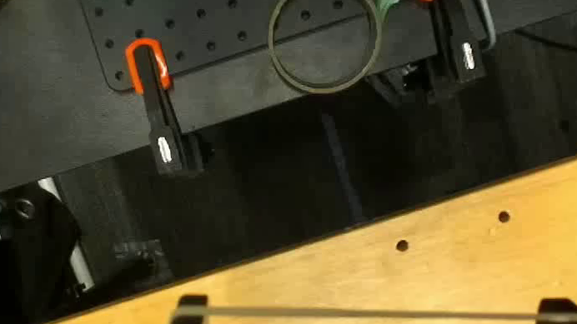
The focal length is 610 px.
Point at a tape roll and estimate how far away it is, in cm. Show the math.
Location: (334, 86)
Edge pixels: (268, 34), (381, 34)
Span in pixels = 381 - 268 = 113 px
Real span ~ 9.0 cm
Depth = focal length * real span / span in pixels = 610 * 9.0 / 113 = 48.6 cm
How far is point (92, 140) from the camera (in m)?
0.53
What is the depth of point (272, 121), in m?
1.24
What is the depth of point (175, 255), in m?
1.31
